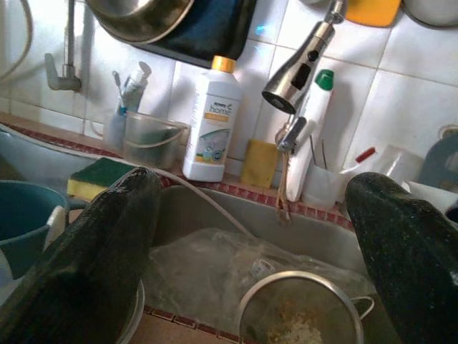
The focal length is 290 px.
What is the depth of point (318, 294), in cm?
44.3
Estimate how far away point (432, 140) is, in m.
0.551
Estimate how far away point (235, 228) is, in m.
0.544
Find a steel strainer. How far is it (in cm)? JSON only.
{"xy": [300, 314], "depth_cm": 45.3}
